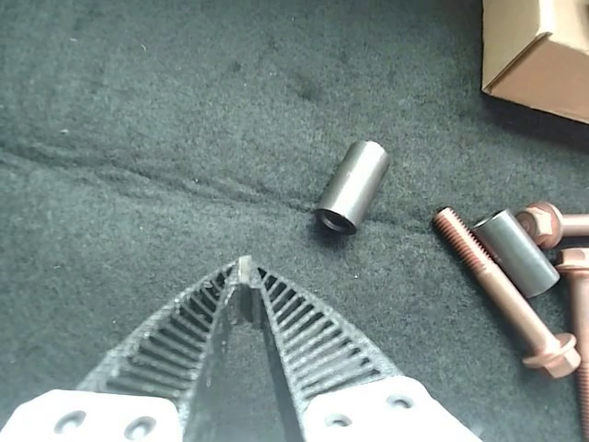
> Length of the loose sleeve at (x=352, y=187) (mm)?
37 mm
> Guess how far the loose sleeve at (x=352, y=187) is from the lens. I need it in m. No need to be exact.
0.15 m
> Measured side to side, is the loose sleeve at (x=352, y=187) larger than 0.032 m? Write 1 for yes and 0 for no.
0
